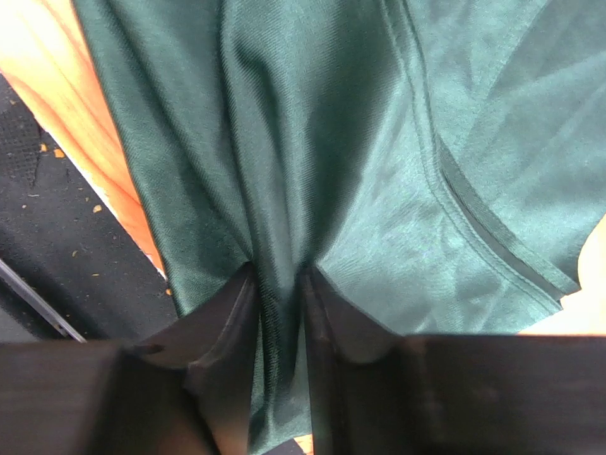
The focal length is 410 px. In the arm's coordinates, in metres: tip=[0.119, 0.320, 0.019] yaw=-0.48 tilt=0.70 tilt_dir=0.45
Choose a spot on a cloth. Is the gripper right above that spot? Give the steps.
Cloth: pixel (394, 141)
Going straight down, the gripper lands at: (279, 273)
Offset right in the image ≈ 0.053 m
Offset up in the image ≈ 0.043 m
Image right, in the arm's axes = (cos(yaw), sin(yaw)) = (cos(-0.48), sin(-0.48)) = (0.887, -0.462)
Image up, in the arm's axes = (-sin(yaw), cos(yaw)) = (0.462, 0.887)
Move = offset right × image right + offset up × image up = 0.053 × (0.887, -0.462) + 0.043 × (0.462, 0.887) = (0.067, 0.014) m
Goal = tip + move = (0.119, 0.320) + (0.067, 0.014) = (0.186, 0.334) m
Distance to move = √(0.067² + 0.014²) = 0.068 m
Lined up (within 0.02 m)? 0.068 ≥ 0.02, so no
